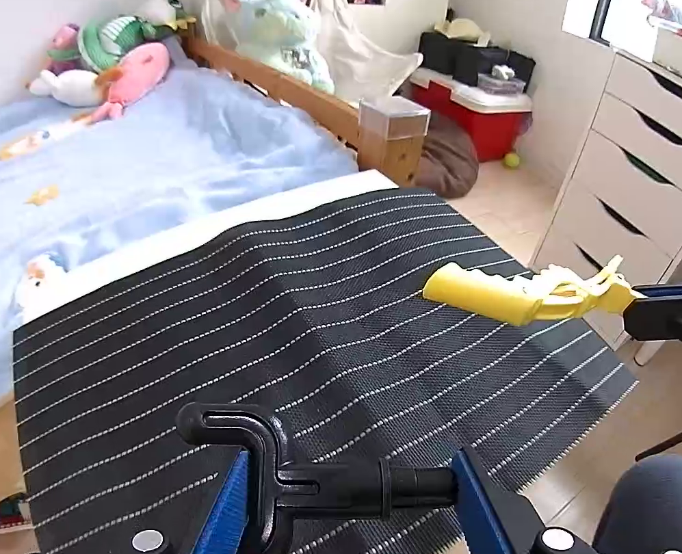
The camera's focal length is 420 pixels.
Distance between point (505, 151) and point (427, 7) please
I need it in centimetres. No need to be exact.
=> 69
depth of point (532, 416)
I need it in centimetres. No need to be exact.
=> 25
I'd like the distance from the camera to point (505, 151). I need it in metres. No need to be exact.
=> 1.61
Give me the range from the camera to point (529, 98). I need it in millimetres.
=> 1474
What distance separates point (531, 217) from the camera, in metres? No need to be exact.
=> 1.36
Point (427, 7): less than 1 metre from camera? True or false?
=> False.
